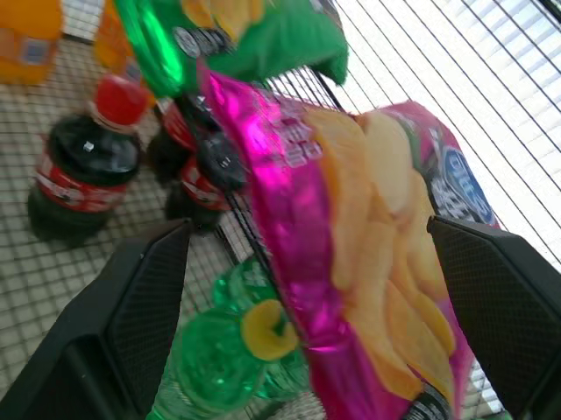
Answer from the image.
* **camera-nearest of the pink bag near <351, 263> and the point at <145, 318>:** The point at <145, 318>
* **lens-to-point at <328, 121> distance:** 125mm
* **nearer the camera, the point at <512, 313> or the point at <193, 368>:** The point at <512, 313>
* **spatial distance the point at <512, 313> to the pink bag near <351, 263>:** 47mm
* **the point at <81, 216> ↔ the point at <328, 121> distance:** 209mm
